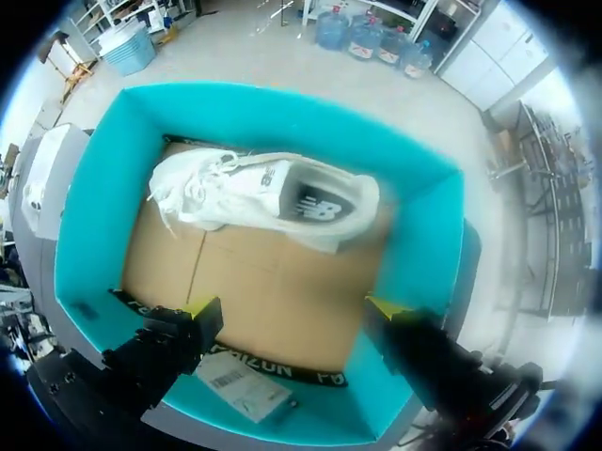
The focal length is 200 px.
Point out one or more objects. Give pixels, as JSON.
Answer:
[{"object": "teal cardboard shoebox", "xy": [89, 216]}, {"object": "white lace-up sneaker", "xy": [263, 197]}]

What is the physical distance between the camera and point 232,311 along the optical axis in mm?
251

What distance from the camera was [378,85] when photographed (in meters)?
0.313

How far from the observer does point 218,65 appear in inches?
11.78

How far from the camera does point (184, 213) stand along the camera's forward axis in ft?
0.663

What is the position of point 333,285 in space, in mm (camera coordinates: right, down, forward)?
(53, 78, 262)

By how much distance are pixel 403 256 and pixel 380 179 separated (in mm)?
96

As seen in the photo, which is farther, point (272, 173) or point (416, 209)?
point (416, 209)

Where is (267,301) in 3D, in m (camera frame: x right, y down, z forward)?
(-0.037, 0.099, 0.256)

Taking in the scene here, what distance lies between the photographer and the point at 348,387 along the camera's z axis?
0.202 meters

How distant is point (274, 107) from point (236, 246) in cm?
18.1

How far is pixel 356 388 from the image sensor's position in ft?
0.609

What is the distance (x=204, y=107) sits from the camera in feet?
0.563

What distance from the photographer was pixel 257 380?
0.181m

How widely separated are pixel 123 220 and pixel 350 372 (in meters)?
0.409

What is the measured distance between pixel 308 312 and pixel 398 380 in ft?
0.503

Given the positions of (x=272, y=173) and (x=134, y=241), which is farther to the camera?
(x=134, y=241)

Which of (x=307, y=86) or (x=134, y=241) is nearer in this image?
(x=134, y=241)
